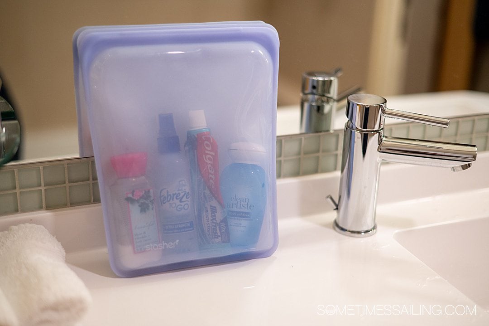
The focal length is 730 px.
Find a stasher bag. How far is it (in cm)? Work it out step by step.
Position in the image: (180, 141)
Opposite edges: (166, 25), (198, 264)
Apparent span = sqrt((198 - 166)**2 + (264 - 25)**2) = 241 px
Real span ~ 25.5 cm
Depth = focal length * real span / apparent span = 730 * 25.5 / 241 = 77.2 cm
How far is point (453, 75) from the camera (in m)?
1.020
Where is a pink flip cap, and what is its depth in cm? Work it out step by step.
Position in the image: (129, 164)
Opposite edges: (112, 166), (146, 163)
Apparent span = sqrt((146 - 112)**2 + (166 - 163)**2) = 34 px
Real span ~ 3.5 cm
Depth = focal length * real span / apparent span = 730 * 3.5 / 34 = 75.1 cm
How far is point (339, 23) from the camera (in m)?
0.919
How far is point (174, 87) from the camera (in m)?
0.759
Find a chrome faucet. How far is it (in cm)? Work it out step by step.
Position in the image: (379, 151)
Opposite edges: (334, 204), (429, 116)
Apparent span = sqrt((429 - 334)**2 + (204 - 116)**2) = 129 px
Real span ~ 14.9 cm
Depth = focal length * real span / apparent span = 730 * 14.9 / 129 = 84.3 cm
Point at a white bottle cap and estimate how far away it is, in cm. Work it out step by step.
Position in the image: (246, 153)
Opposite edges: (228, 151), (264, 154)
Apparent span = sqrt((264 - 228)**2 + (154 - 151)**2) = 36 px
Real span ~ 3.9 cm
Depth = focal length * real span / apparent span = 730 * 3.9 / 36 = 79.1 cm
